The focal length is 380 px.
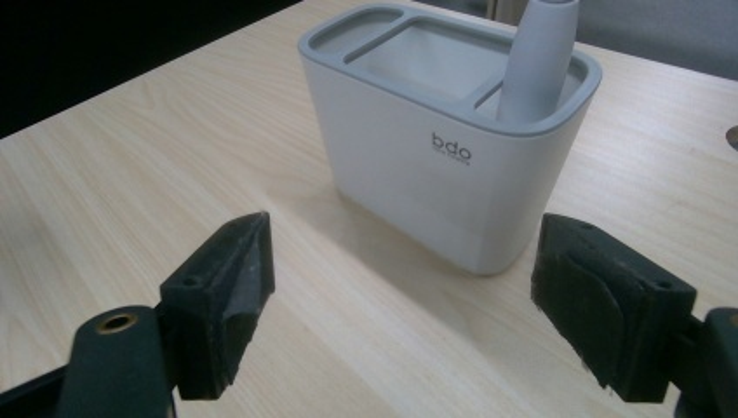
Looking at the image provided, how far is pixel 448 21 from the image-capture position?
21.3 cm

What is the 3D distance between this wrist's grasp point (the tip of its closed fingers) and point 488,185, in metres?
0.07

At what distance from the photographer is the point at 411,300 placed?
0.23 metres

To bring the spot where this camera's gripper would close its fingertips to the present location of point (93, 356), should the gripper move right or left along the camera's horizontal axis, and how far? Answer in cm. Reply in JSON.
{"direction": "left", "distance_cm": 4.9}

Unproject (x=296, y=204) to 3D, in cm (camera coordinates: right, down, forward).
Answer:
(-5.4, -0.3, 28.5)

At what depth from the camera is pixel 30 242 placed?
0.28 meters

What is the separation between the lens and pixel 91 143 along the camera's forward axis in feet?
1.19

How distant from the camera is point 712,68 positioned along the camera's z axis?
149.9cm

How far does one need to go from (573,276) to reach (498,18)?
6.140 feet

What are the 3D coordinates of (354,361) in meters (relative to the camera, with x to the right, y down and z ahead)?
(-0.008, 0.083, 0.206)

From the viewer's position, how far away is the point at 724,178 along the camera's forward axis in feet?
0.87

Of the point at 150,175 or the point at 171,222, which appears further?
the point at 150,175

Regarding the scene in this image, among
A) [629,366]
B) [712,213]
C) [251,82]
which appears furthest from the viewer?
[251,82]

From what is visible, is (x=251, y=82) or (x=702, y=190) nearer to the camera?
(x=702, y=190)

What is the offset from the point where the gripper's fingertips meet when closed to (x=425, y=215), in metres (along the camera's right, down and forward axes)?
(0.024, -0.003, 0.104)

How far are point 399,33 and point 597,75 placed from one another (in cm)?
11.0

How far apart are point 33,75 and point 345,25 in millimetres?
569

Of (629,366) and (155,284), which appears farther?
(155,284)

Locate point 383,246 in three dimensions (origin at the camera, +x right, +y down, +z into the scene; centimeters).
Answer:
(1.0, 2.5, 25.3)

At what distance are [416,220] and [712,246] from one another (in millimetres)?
184

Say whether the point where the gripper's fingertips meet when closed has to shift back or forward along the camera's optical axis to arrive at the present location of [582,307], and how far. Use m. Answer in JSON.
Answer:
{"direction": "back", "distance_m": 0.033}

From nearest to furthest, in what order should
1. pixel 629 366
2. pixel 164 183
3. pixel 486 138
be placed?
1. pixel 629 366
2. pixel 486 138
3. pixel 164 183

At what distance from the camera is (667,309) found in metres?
0.06

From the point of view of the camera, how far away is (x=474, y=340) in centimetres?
20.8

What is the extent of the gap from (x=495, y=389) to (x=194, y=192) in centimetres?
25.5

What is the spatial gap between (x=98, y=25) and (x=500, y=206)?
701 mm

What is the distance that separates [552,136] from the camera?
0.482 feet
